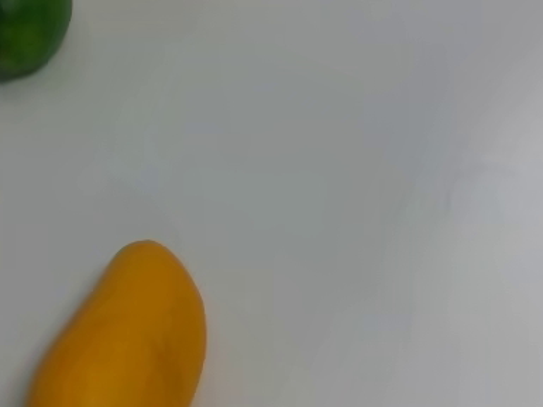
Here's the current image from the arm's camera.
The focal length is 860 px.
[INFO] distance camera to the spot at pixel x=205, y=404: 37.5 centimetres
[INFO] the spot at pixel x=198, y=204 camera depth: 44.0 centimetres
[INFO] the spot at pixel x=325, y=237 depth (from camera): 42.9 centimetres
